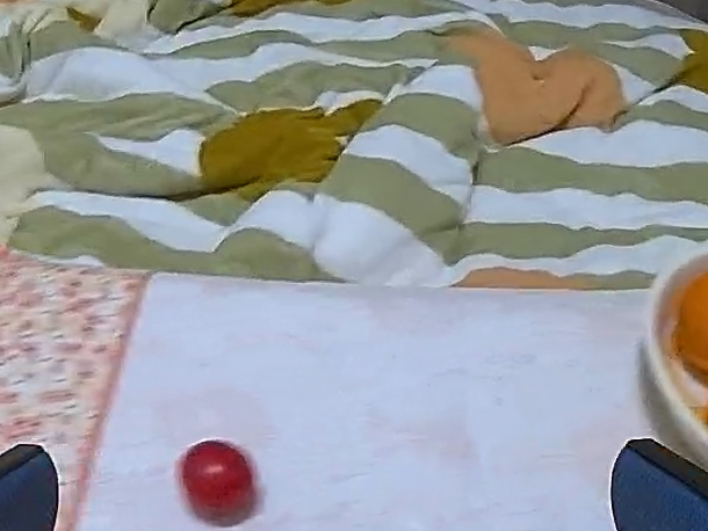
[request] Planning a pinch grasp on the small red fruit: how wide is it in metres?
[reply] 0.032 m
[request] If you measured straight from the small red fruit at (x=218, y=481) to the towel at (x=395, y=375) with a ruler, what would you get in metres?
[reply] 0.117 m
